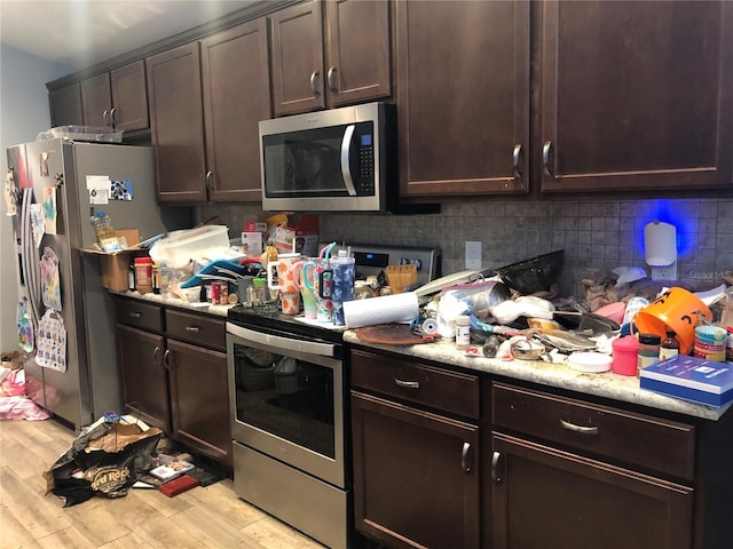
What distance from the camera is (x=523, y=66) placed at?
1.90 meters

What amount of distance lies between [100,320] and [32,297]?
59cm

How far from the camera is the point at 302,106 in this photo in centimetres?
262

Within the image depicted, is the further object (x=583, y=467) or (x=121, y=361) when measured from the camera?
(x=121, y=361)

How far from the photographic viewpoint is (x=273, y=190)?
2.75 metres

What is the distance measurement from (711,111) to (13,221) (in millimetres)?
3814

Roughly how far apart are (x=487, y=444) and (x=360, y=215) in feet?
4.68

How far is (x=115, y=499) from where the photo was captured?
2.73m

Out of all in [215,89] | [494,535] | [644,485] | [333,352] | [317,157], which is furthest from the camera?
[215,89]

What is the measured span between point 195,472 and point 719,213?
2463 mm

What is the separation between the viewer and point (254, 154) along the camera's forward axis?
9.54 feet

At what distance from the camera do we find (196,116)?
3191mm

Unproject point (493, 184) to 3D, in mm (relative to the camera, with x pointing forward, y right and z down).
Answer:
(2037, 421, -299)

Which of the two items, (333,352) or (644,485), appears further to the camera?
(333,352)

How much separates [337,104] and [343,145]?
0.26 meters

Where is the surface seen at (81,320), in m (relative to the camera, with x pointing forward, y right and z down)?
(3.33, -1.55, 0.25)

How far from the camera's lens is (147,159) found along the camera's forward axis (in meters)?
3.51

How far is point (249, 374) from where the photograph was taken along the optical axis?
2533mm

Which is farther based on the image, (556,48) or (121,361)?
(121,361)

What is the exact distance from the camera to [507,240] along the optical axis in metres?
2.40

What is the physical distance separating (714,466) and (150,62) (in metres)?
3.27

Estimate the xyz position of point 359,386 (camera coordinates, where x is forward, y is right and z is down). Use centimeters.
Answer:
(211, -3, 39)

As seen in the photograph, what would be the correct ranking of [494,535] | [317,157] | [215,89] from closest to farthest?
[494,535] → [317,157] → [215,89]
